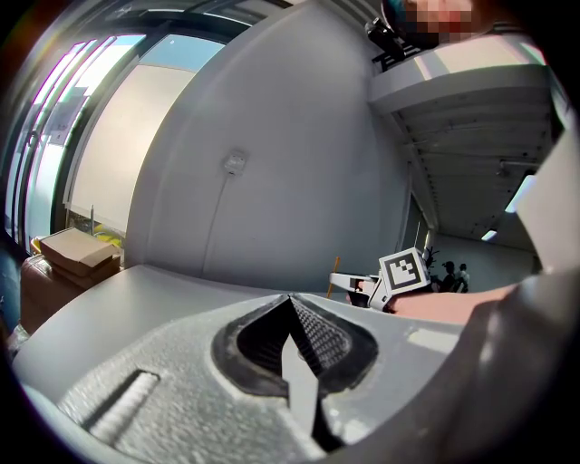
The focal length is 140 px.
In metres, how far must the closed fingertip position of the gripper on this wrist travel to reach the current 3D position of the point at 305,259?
0.69

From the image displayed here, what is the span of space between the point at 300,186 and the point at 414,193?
2582 mm

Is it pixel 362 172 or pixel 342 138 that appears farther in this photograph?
pixel 362 172

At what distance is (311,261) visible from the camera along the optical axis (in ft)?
2.65

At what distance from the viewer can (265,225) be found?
0.65 m

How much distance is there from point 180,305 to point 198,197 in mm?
408

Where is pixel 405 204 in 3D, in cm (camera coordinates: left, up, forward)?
(-149.7, 34.2, 143.8)

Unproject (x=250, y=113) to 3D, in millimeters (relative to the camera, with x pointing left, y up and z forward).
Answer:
(184, 555, 517)

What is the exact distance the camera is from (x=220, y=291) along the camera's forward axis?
0.47 metres

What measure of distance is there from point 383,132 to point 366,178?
663 millimetres

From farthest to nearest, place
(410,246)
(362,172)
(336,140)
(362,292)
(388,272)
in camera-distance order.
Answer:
1. (410,246)
2. (362,172)
3. (336,140)
4. (362,292)
5. (388,272)

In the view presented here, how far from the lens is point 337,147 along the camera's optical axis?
77.6 centimetres

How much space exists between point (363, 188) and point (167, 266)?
129.5 centimetres

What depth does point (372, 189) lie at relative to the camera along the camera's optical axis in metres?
1.01

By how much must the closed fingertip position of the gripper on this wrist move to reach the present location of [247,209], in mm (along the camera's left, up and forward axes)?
(196, 148, 488)

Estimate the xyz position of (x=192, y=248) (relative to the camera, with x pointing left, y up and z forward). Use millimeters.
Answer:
(412, -77, 509)

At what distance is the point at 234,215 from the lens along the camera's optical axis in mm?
574

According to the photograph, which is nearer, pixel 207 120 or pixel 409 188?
pixel 207 120

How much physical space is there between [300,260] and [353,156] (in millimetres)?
815

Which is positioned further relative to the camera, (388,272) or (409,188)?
(409,188)

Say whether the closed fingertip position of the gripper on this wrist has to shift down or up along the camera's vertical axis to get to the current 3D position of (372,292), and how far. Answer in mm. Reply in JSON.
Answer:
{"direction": "down", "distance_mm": 53}

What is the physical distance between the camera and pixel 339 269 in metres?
0.94

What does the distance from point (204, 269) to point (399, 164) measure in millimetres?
2040

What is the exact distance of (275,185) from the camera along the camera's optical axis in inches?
25.11

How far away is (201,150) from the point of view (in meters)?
0.46

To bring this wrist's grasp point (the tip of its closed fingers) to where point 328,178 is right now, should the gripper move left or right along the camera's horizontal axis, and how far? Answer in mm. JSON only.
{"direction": "right", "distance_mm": 227}

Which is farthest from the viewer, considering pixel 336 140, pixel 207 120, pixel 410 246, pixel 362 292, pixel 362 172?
pixel 410 246
